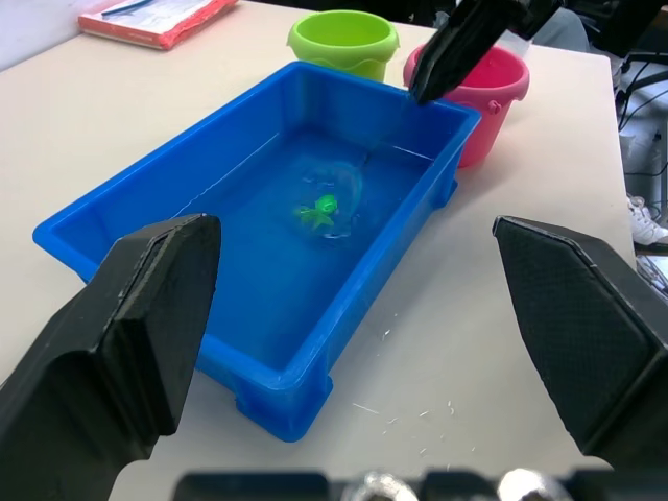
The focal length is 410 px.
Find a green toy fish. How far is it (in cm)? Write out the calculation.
Position in the image: (326, 204)
Endpoints: (302, 222), (337, 205)
Span in the image = sqrt((337 - 302)^2 + (222 - 205)^2) = 39 px
Actual span ≈ 3.0 cm
Depth = focal length * actual span / span in the image = 410 * 3.0 / 39 = 31.5 cm
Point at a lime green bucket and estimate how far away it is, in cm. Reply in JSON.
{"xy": [328, 36], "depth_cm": 43.2}
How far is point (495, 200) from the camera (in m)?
0.342
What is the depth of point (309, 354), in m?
0.152
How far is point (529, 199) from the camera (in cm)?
34.6
